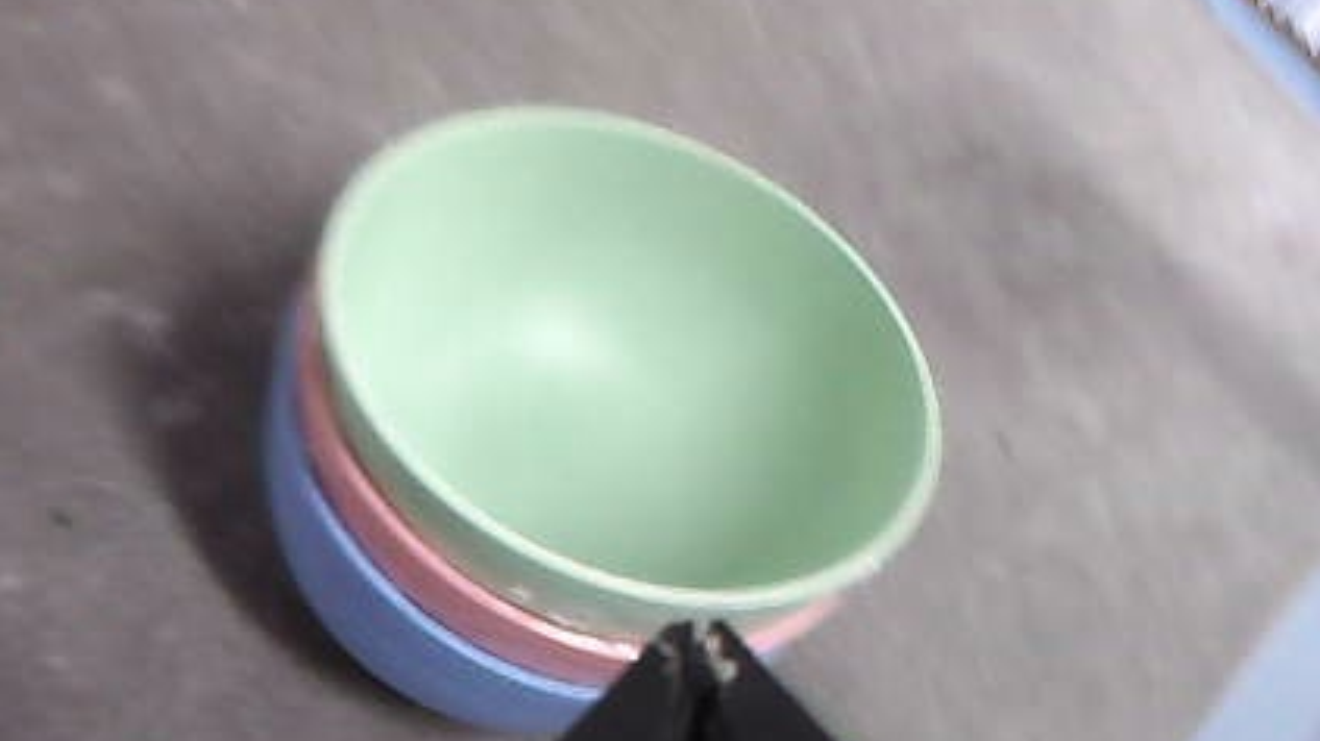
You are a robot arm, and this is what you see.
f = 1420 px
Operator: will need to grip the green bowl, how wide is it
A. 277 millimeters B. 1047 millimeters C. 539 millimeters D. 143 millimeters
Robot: D
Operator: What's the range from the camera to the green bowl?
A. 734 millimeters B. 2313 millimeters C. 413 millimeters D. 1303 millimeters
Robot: C
